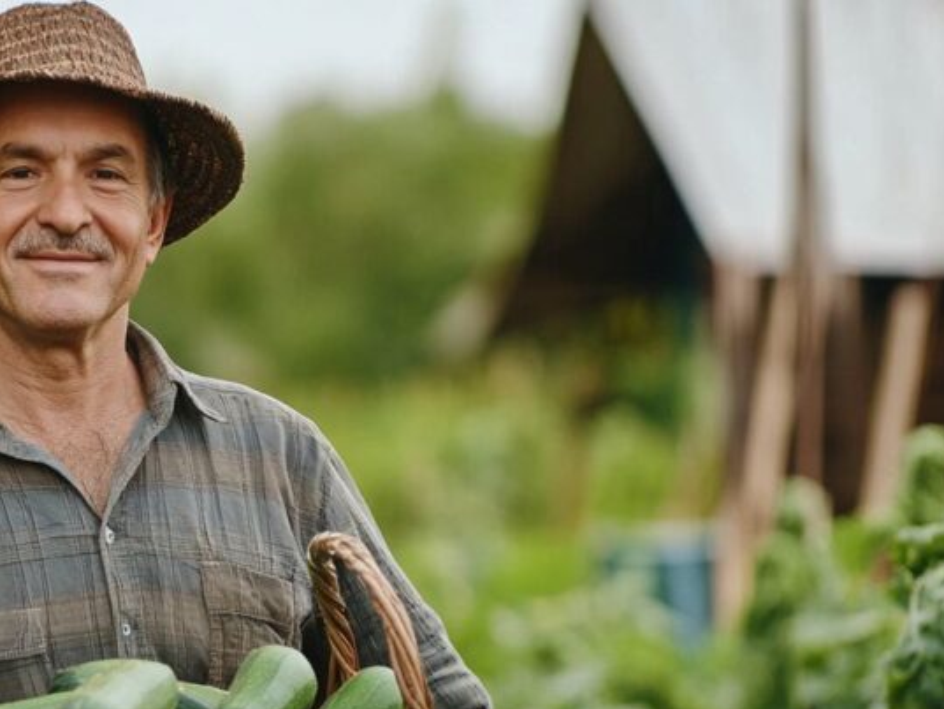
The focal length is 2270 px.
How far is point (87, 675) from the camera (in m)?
3.485
